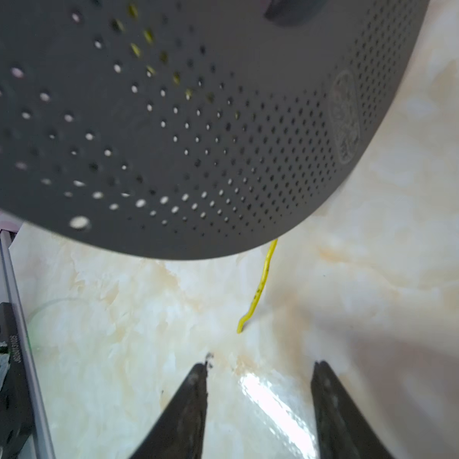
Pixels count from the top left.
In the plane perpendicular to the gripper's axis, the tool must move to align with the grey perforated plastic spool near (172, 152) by 2 centimeters to the left and 7 centimeters up.
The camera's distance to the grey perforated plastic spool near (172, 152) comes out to 7 centimeters.
